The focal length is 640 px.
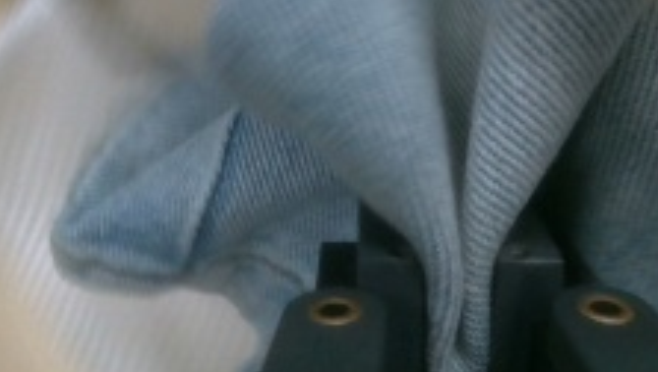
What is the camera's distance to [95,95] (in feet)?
0.724

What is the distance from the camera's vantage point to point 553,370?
0.230ft

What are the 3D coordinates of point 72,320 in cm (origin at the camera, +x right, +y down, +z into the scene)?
(-7.1, 3.7, 18.5)

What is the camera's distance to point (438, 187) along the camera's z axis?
0.267 feet

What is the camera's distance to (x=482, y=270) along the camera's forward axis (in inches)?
3.07

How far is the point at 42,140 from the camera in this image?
21.6 centimetres

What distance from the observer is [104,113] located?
21.6 centimetres

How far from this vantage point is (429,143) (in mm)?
82

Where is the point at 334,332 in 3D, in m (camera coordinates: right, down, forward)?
(0.001, 0.015, 0.068)

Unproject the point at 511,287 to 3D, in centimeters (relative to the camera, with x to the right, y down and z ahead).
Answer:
(2.2, 1.2, 7.6)

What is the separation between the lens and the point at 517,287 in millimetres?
76

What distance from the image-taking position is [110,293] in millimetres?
185
